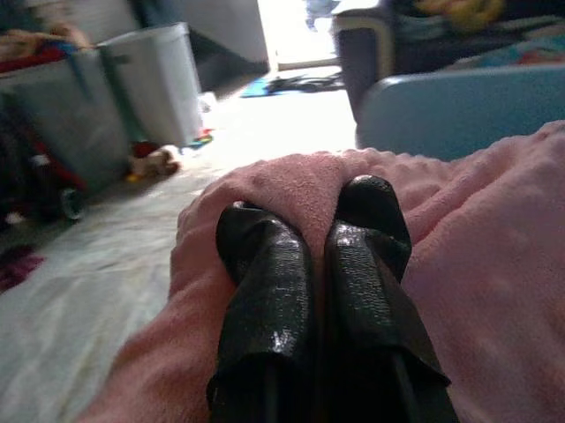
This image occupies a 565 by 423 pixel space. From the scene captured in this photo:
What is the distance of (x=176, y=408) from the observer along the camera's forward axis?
7.3 cm

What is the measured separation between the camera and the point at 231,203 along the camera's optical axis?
109 mm

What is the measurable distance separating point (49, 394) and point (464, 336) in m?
1.075

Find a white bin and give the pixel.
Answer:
[154, 84]

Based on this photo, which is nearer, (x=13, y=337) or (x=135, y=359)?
(x=135, y=359)

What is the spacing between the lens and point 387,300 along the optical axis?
0.060 m

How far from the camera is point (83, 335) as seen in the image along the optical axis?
3.227 ft

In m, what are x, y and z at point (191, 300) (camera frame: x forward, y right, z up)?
(0.098, -0.026, -0.023)

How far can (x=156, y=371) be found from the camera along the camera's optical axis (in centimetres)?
7.9

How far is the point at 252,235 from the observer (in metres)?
0.087

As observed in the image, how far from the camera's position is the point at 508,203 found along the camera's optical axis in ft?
0.344

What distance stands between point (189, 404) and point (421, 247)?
0.071 m

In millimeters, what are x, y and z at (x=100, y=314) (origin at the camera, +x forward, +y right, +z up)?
(1030, -534, -284)

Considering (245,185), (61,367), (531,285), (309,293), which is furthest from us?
(61,367)

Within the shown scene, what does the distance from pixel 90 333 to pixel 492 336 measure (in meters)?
1.112

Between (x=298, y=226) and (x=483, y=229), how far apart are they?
5.3cm

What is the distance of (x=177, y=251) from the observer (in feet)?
0.377

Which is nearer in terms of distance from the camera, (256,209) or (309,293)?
(309,293)
